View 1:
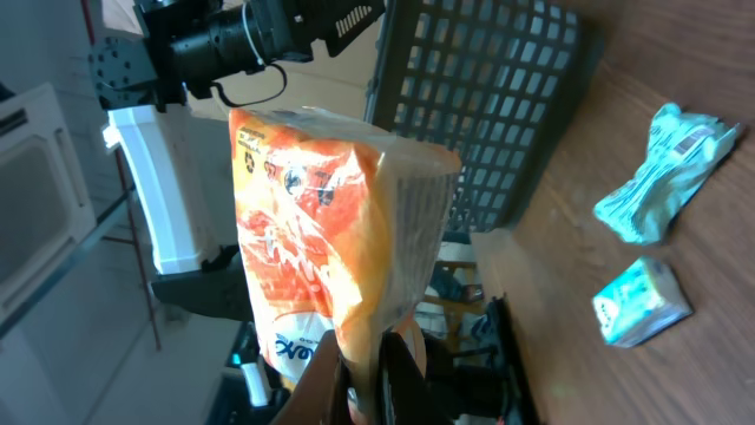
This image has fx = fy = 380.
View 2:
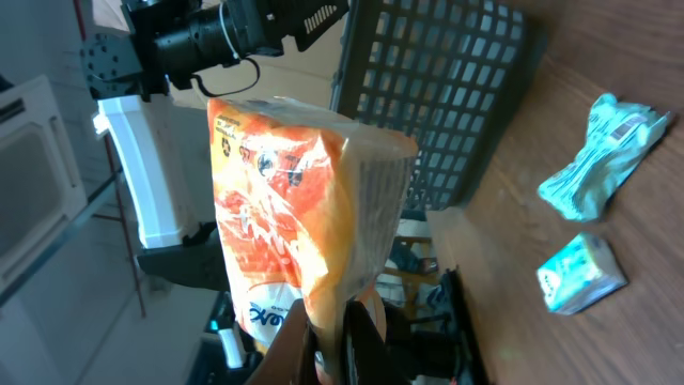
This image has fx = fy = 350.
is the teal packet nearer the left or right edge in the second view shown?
Right

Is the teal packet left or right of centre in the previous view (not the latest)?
Right

